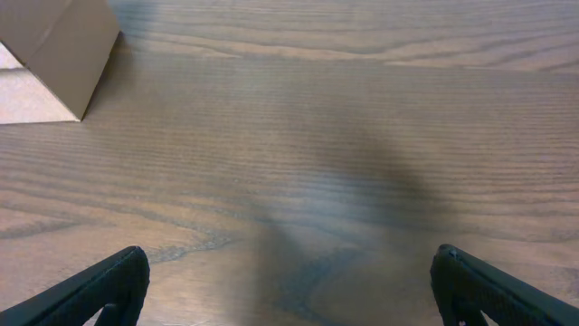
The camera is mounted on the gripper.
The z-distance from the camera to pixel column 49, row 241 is 20 centimetres.
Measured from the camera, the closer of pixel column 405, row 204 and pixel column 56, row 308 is pixel column 56, row 308.
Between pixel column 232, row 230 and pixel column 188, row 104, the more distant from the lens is pixel column 188, row 104.
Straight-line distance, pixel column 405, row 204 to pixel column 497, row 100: 14 centimetres.
